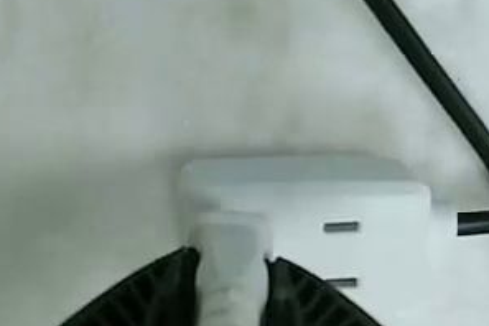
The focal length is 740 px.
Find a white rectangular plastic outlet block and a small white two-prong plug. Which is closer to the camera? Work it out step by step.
White rectangular plastic outlet block: at (305, 191), depth: about 14.7 cm
Small white two-prong plug: at (226, 315), depth: about 12.1 cm
Comparison: 12.1 < 14.7
Closer: small white two-prong plug
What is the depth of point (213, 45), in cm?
16.1
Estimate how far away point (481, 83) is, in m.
0.163
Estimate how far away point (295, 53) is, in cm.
16.1
